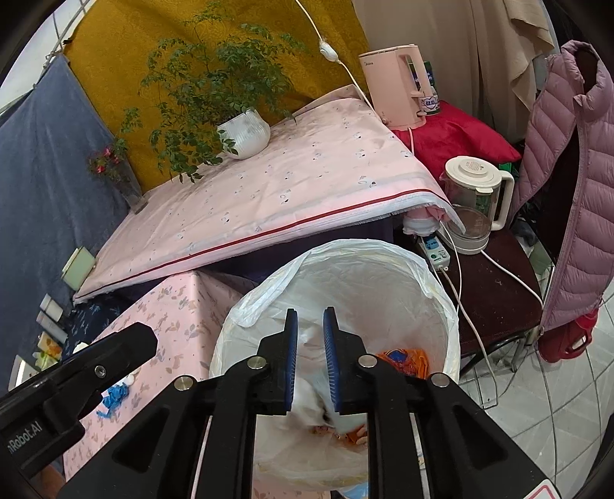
<question>what is distance of the spot at pixel (314,259) to the camera
A rough figure will do. Use a full sentence.</question>
<answer>The spot at pixel (314,259) is at a depth of 28 cm.</answer>
<question>Give an estimate of the distance between the white liner at (384,253) and the spot at pixel (232,98). A rough figure will do. Use a full sentence.</question>
<answer>Measured in 3D, the distance from the white liner at (384,253) to the spot at pixel (232,98) is 52 cm.</answer>
<question>Need depth of the power strip from the camera. A rough figure will do. Use a full sentence.</question>
<answer>The power strip has a depth from the camera of 52 cm.</answer>
<question>Need depth of the spot at pixel (420,149) from the camera. A rough figure will do. Use a full sentence.</question>
<answer>The camera is separated from the spot at pixel (420,149) by 51 cm.</answer>
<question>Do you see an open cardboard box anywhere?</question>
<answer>No</answer>
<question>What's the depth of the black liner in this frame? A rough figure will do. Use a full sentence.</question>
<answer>The camera can't see the black liner from here.</answer>
